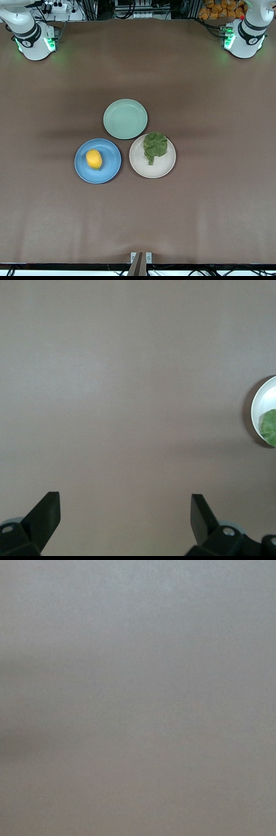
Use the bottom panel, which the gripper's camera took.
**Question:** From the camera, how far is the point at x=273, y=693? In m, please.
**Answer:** 0.601

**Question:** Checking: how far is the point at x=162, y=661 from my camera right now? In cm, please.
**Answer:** 56.7

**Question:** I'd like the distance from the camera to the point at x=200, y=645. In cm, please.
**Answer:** 57.1

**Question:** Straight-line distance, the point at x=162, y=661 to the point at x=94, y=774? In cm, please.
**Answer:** 17.9

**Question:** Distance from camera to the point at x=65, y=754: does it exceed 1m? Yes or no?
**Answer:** no

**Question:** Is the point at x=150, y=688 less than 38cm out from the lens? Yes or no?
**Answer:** no

